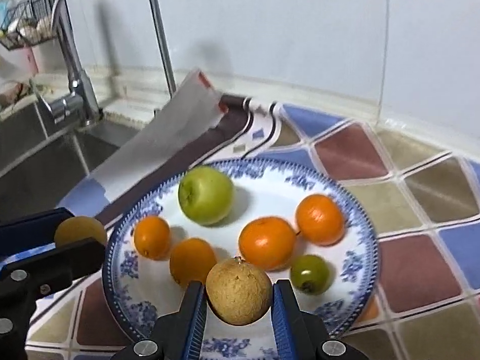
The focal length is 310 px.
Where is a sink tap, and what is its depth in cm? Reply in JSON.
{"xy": [57, 109], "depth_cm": 46.9}
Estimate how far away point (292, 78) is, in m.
0.350
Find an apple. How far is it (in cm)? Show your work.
Location: (204, 191)
Edges: (180, 181), (230, 209)
Apparent size = √((230 - 180)² + (209 - 181)²) = 57 px
True size ≈ 4.8 cm
Distance from the camera = focal length × true size / apparent size = 310 × 4.8 / 57 = 26.1 cm
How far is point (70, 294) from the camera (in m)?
0.228
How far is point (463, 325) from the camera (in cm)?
17.1
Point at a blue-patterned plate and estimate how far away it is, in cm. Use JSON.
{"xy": [142, 291], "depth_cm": 21.8}
